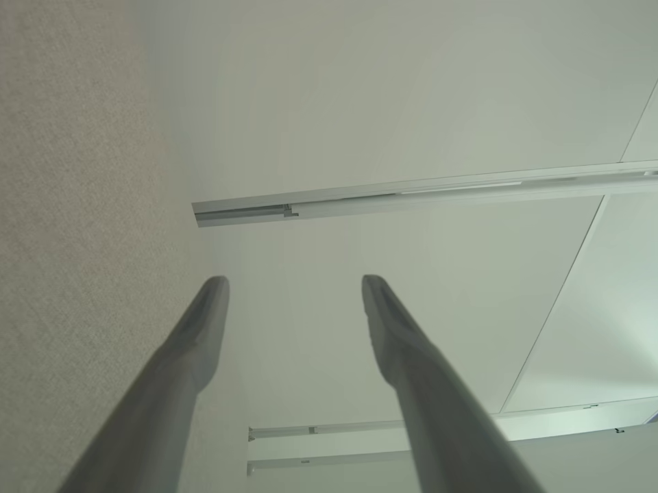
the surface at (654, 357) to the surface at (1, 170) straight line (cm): 183.3
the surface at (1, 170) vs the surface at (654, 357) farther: surface at (654, 357)
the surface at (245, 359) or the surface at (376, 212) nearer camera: surface at (376, 212)
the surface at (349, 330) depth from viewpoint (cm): 104.4
